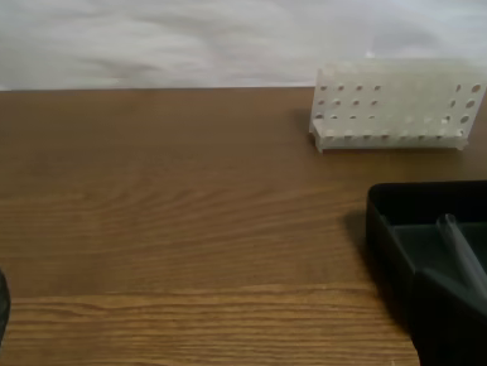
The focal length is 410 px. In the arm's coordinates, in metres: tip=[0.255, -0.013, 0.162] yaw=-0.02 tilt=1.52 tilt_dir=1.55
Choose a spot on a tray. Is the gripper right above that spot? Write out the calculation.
Tray: at (390, 249)
Going straight down, the gripper lands: below the picture
Error right in the picture: about 0.137 m
Error up in the picture: about 0.166 m
Picture right, in the arm's axes = (cos(yaw), sin(yaw)) = (cos(-0.02), sin(-0.02)) = (1.000, -0.020)
Picture up, in the arm's axes = (-sin(yaw), cos(yaw)) = (0.020, 1.000)
Move = error right * picture right + error up * picture up = 0.137 * (1.000, -0.020) + 0.166 * (0.020, 1.000) = (0.140, 0.163) m
Goal = tip + move = (0.255, -0.013) + (0.140, 0.163) = (0.395, 0.150) m
Distance to move = sqrt(0.140^2 + 0.163^2) = 0.215 m
Lined up (within 0.02 m)? 0.215 >= 0.02, so no
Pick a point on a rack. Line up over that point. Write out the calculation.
Rack: at (396, 104)
Going straight down, the gripper lands: below the picture
Error right in the picture: about 0.206 m
Error up in the picture: about 0.358 m
Picture right, in the arm's axes = (cos(yaw), sin(yaw)) = (cos(-0.02), sin(-0.02)) = (1.000, -0.020)
Picture up, in the arm's axes = (-sin(yaw), cos(yaw)) = (0.020, 1.000)
Move = error right * picture right + error up * picture up = 0.206 * (1.000, -0.020) + 0.358 * (0.020, 1.000) = (0.213, 0.354) m
Goal = tip + move = (0.255, -0.013) + (0.213, 0.354) = (0.468, 0.341) m
Distance to move = sqrt(0.213^2 + 0.354^2) = 0.413 m
Already lined up (within 0.02 m)? 0.413 >= 0.02, so no
